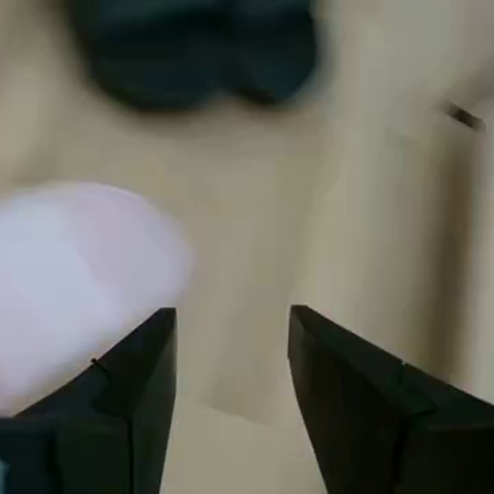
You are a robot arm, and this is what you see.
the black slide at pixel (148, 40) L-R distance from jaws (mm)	38 left
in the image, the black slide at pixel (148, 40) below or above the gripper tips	above
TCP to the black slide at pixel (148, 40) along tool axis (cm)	23
